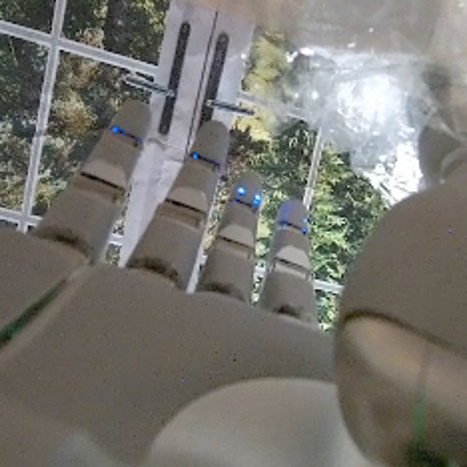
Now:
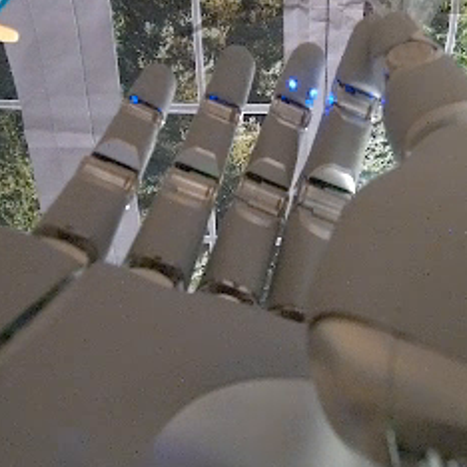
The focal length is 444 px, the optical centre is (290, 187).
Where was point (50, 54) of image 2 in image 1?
out of view
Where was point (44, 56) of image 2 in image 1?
out of view
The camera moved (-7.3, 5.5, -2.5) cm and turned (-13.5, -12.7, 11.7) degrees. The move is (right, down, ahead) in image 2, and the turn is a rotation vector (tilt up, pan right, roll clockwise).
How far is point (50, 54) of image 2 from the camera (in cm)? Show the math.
Match in image 1: out of view, so can't triangulate
Depth ≈ 61.1 cm
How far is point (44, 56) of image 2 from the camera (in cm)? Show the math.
Match in image 1: out of view, so can't triangulate
Depth ≈ 61.2 cm
